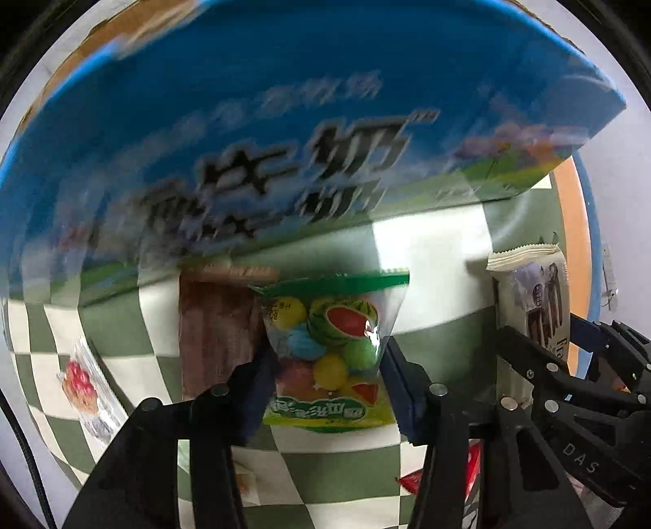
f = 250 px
[INFO] the checkered cloth located at (427, 252) depth value (mm): 124
[INFO] the snack box located at (285, 122) vs the dark red packet located at (216, 326) closest: snack box
[INFO] depth reading for the point at (201, 259) (mm): 115
